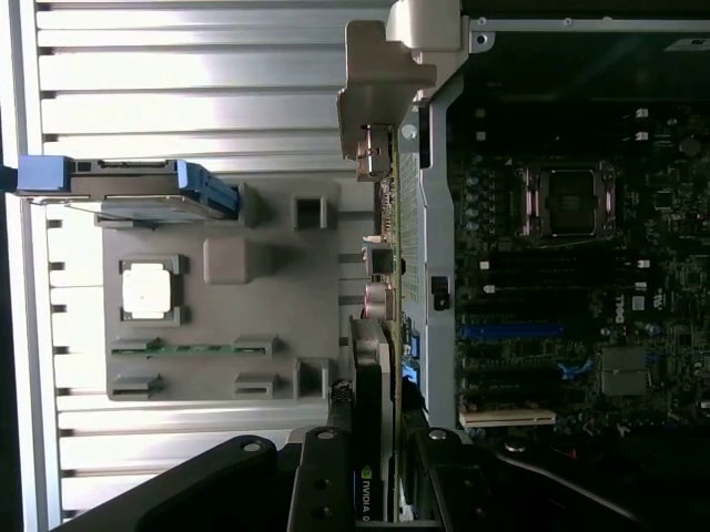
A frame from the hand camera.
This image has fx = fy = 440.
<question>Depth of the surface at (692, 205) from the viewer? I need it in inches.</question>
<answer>16.1 in.</answer>
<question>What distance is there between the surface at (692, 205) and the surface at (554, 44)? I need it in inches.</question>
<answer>9.9 in.</answer>
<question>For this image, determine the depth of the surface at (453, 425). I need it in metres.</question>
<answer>0.251 m.</answer>
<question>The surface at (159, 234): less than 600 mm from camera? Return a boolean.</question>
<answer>True</answer>
